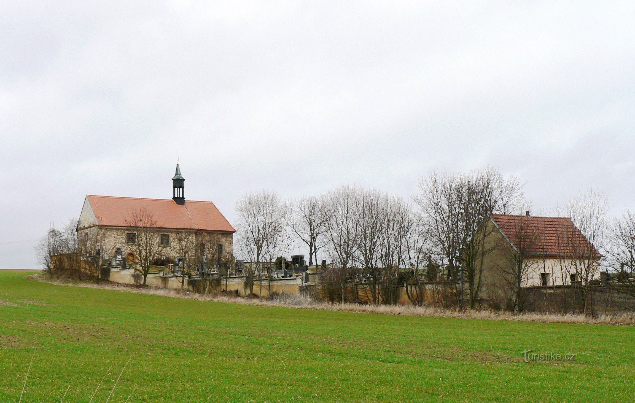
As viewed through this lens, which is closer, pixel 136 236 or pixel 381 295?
pixel 381 295

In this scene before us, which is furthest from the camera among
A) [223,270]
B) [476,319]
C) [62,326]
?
[223,270]

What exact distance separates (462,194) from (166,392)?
3013cm

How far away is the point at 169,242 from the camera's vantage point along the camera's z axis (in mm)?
68750

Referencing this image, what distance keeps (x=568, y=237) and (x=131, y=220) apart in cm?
4945

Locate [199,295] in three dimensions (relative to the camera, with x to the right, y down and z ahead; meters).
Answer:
(-9.26, 7.38, 43.50)

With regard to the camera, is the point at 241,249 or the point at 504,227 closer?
the point at 504,227

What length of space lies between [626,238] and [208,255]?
4136cm

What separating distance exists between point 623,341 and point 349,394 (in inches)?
481

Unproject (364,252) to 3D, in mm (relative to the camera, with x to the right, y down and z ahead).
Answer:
(3764, 4119, 44469)

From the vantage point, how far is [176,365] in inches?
512

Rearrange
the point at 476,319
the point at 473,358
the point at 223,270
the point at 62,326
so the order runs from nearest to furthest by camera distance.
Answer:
the point at 473,358
the point at 62,326
the point at 476,319
the point at 223,270

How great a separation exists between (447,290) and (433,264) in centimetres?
286

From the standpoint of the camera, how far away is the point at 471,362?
14438 mm

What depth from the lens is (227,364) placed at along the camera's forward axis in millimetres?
13336

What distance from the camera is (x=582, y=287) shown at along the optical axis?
1238 inches

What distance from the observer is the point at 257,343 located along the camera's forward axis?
55.7 feet

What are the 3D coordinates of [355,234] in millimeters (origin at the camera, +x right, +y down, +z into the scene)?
(3240, 2795, 46844)

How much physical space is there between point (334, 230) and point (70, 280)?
26657mm

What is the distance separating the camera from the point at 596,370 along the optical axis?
13.2 metres

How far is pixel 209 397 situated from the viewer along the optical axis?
1017cm

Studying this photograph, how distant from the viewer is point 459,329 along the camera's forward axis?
74.8 feet

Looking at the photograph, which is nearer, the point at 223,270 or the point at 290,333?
the point at 290,333
